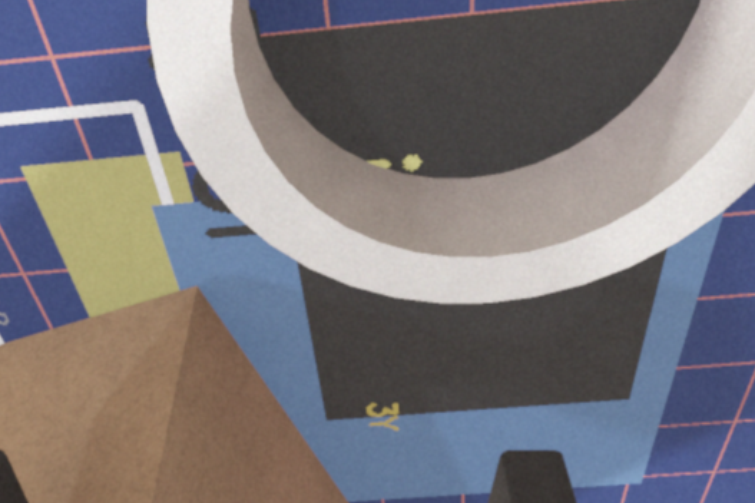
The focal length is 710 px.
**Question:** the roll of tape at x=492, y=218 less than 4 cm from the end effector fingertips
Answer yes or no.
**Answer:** No

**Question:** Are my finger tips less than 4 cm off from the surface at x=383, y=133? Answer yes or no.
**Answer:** No

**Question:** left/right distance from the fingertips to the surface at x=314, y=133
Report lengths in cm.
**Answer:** Right 0.9 cm

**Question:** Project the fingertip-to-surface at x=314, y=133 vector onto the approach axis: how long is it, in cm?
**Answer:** 5.0 cm

